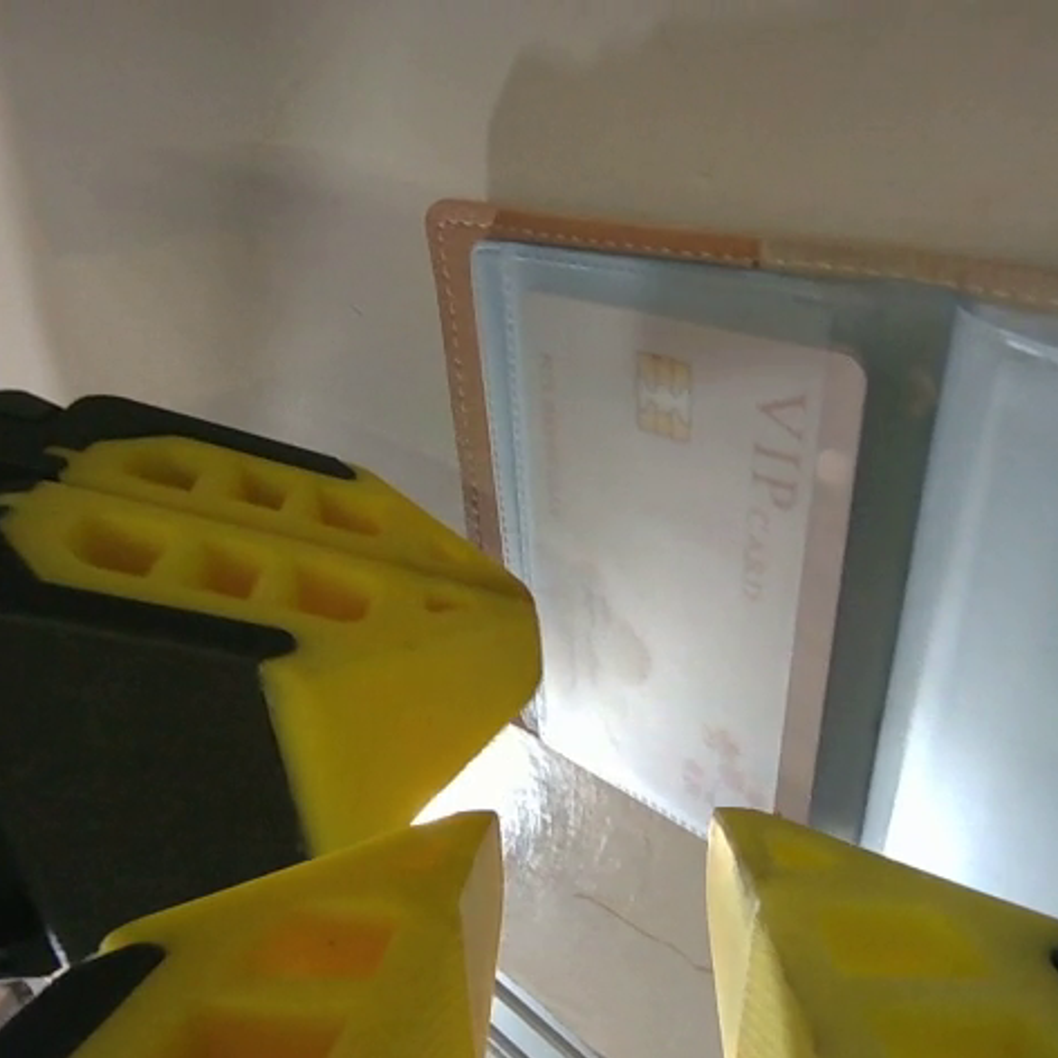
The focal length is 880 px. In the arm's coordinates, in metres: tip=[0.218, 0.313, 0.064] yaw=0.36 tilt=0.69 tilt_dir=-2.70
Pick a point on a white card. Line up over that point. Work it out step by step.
White card: at (684, 469)
Spot straight below the gripper: (812, 653)
Error right in the picture: about -0.023 m
Error up in the picture: about 0.021 m
Picture right, in the arm's axes = (cos(yaw), sin(yaw)) = (cos(0.36), sin(0.36)) = (0.936, 0.352)
Picture up, in the arm's axes = (-sin(yaw), cos(yaw)) = (-0.352, 0.936)
Move = error right * picture right + error up * picture up = -0.023 * (0.936, 0.352) + 0.021 * (-0.352, 0.936) = (-0.029, 0.012) m
New position = tip + move = (0.218, 0.313) + (-0.029, 0.012) = (0.189, 0.325) m
Distance to move = sqrt((-0.029)^2 + 0.012^2) = 0.031 m
Lined up already (within 0.02 m)? 0.031 >= 0.02, so no
